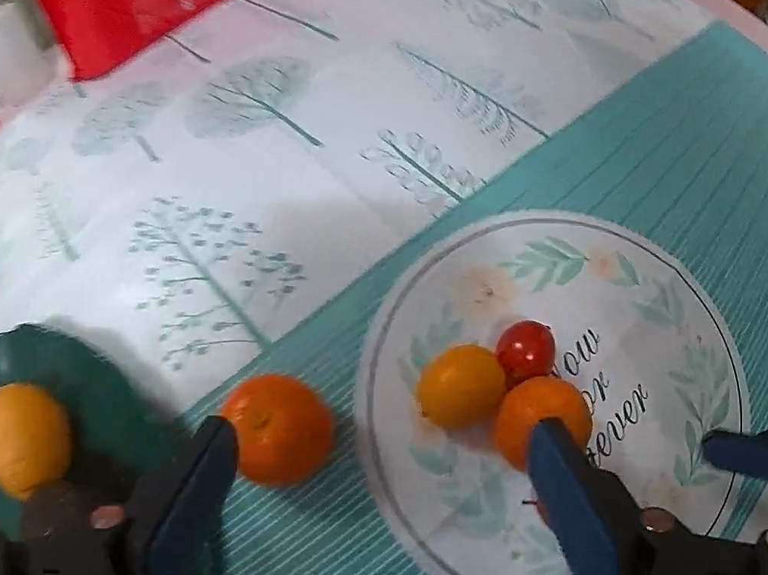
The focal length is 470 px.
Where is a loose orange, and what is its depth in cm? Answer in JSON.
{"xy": [276, 428], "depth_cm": 16.3}
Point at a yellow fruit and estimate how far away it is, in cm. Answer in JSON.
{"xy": [459, 385], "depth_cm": 17.5}
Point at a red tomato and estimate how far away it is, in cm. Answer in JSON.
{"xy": [525, 349], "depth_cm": 18.4}
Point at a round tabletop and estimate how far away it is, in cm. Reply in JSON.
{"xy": [303, 153], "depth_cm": 26.8}
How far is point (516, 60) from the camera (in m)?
0.302
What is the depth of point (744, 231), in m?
0.229
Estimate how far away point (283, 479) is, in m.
0.166
